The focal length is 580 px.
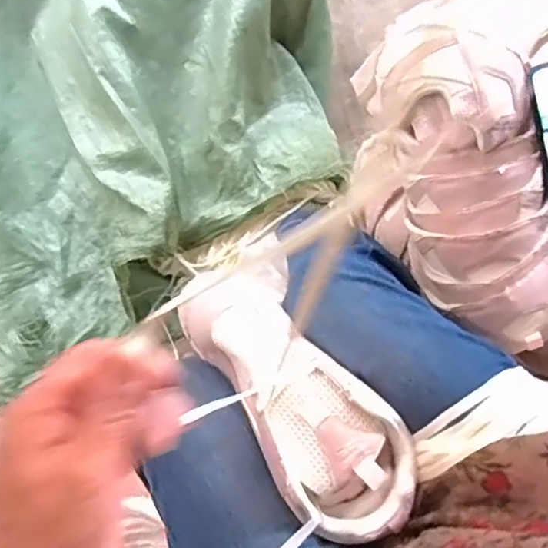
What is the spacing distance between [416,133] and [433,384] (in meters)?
0.256

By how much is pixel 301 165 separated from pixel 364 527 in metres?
0.551

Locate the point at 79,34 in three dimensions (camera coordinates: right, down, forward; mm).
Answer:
(-261, -324, 829)

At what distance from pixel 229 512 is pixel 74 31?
69.3 cm

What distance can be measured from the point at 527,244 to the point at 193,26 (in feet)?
1.950

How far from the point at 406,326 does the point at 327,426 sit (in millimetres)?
107

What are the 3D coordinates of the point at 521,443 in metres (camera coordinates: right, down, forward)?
(0.169, 0.116, 0.374)

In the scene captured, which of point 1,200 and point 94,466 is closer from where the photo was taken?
point 94,466

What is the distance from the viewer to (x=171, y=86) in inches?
34.86

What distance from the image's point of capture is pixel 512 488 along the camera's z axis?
0.379 metres

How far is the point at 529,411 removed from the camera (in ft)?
1.421

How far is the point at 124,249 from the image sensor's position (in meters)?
0.788

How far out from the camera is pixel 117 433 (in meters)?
0.243

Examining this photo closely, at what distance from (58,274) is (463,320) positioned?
655mm

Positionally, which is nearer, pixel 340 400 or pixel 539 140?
pixel 340 400

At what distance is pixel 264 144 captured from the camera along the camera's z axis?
0.871 m

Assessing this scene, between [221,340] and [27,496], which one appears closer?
[27,496]

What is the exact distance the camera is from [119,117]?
33.21 inches

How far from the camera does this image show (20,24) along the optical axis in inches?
35.48

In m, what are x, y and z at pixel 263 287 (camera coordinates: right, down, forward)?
(-0.008, 0.012, 0.485)

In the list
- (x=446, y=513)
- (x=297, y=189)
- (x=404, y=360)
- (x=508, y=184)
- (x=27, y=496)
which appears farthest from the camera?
(x=297, y=189)

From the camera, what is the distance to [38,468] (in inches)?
9.03

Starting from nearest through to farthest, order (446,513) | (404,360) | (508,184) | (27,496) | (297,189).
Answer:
(27,496) → (446,513) → (404,360) → (508,184) → (297,189)
